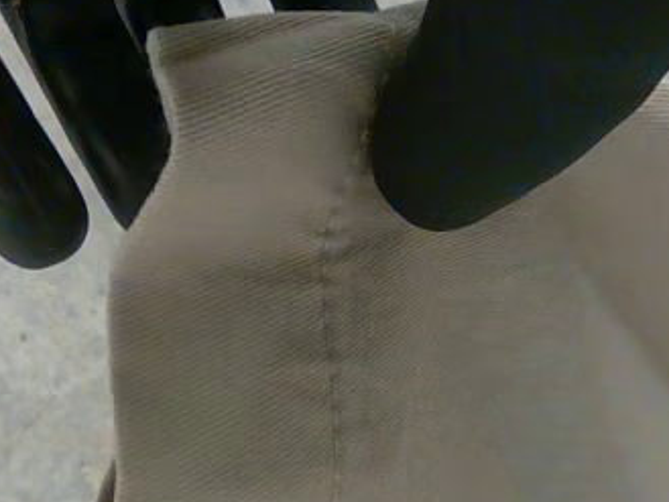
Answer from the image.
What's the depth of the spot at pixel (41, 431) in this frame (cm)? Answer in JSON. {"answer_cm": 59.0}
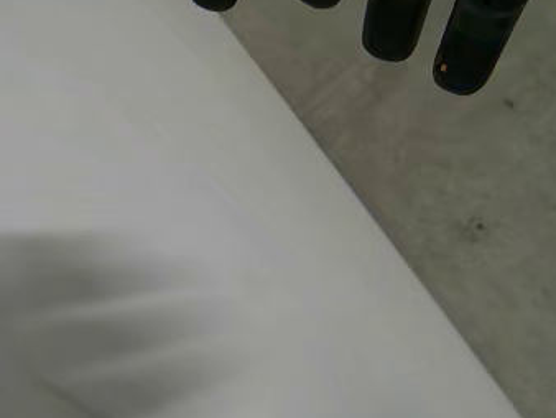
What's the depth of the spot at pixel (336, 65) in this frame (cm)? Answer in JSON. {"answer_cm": 71.5}
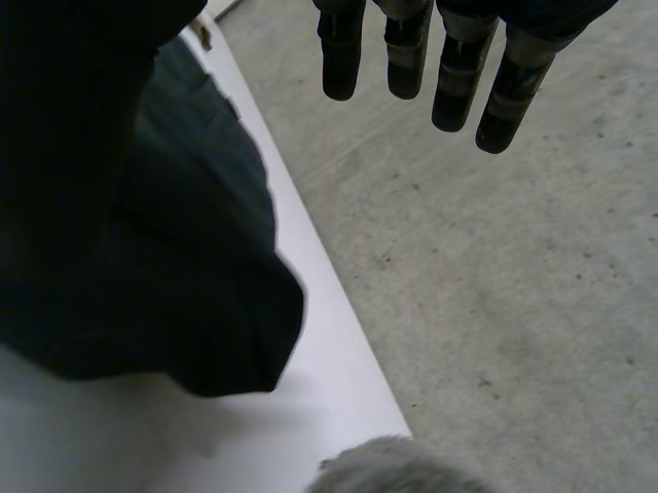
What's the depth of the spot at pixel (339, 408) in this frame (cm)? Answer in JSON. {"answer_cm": 34.1}
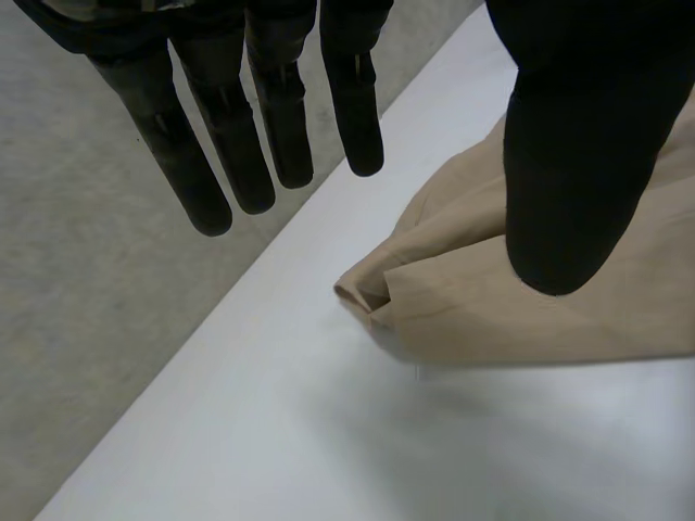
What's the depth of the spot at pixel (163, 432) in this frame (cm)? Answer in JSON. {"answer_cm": 45.0}
